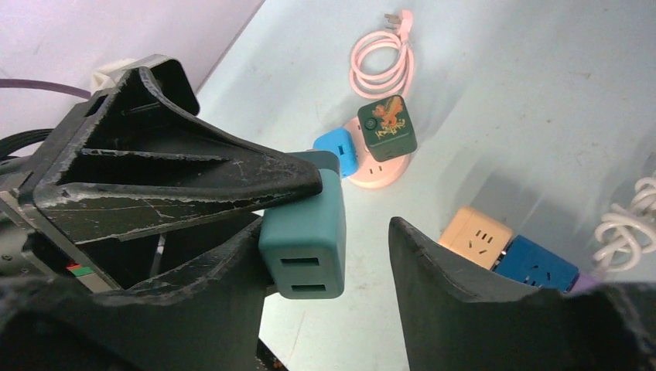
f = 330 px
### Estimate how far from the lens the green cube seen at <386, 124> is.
38.3 cm.

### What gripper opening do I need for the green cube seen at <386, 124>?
5.5 cm.

